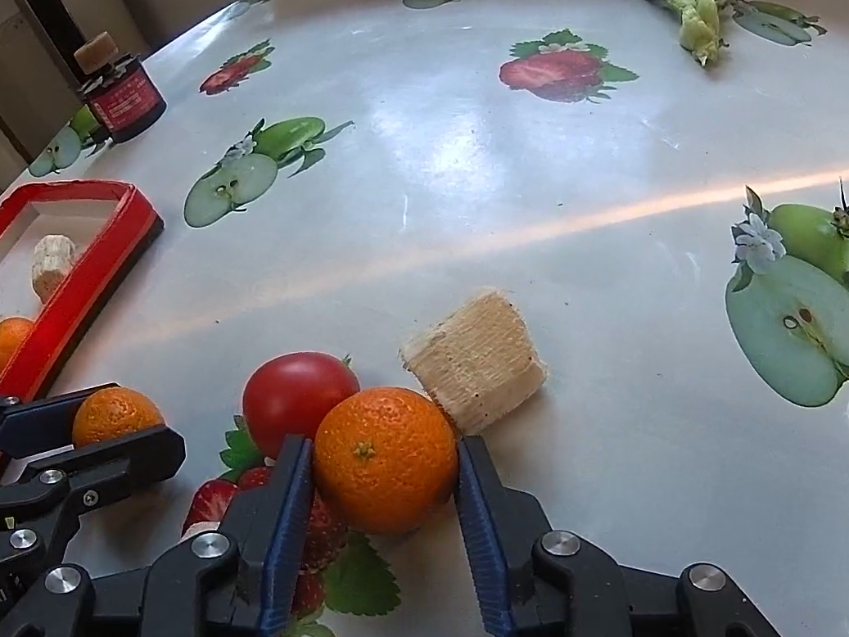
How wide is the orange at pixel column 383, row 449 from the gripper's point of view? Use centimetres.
3.3 cm.
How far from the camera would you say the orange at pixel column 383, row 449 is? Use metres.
0.107 m.
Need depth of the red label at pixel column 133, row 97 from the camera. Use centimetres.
34.8 cm.
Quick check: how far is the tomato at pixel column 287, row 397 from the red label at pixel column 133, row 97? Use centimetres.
34.6 cm.
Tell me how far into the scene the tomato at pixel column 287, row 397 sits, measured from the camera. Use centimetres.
13.1 cm.
